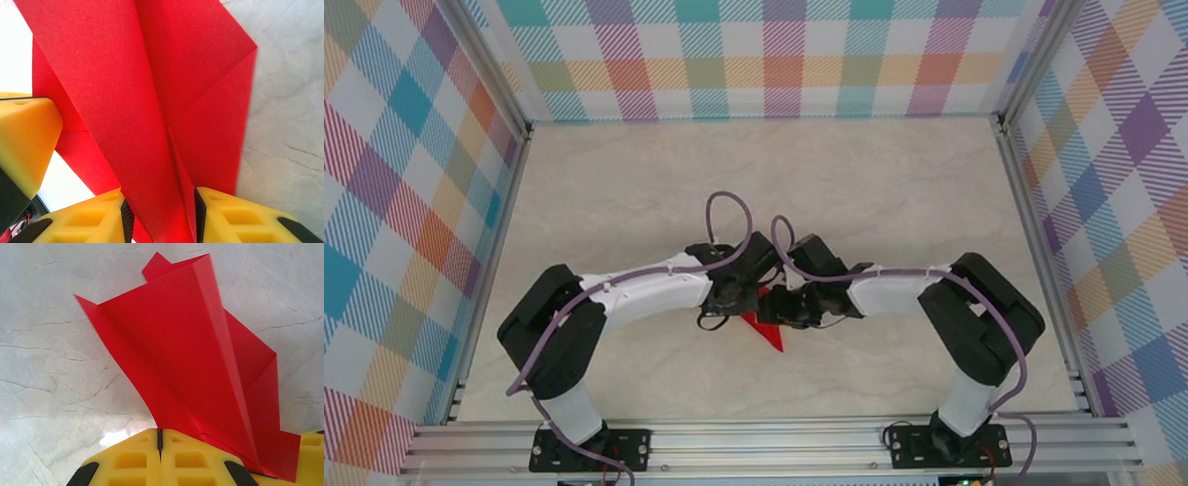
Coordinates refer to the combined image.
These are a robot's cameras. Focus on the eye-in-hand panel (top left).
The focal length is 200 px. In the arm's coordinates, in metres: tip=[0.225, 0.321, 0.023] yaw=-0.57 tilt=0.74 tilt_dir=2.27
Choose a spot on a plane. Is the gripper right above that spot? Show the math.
Plane: at (127, 91)
Where the gripper would land: (162, 197)
Offset right in the image ≈ -0.010 m
Offset up in the image ≈ 0.049 m
Image right, in the arm's axes = (cos(yaw), sin(yaw)) = (cos(-0.57), sin(-0.57)) = (0.842, -0.540)
Image up, in the arm's axes = (-sin(yaw), cos(yaw)) = (0.540, 0.842)
Move = offset right × image right + offset up × image up = -0.010 × (0.842, -0.540) + 0.049 × (0.540, 0.842) = (0.018, 0.047) m
Goal = tip + move = (0.225, 0.321) + (0.018, 0.047) = (0.243, 0.368) m
Length of the move = √(0.018² + 0.047²) = 0.050 m
Lined up (within 0.02 m)? 0.050 ≥ 0.02, so no
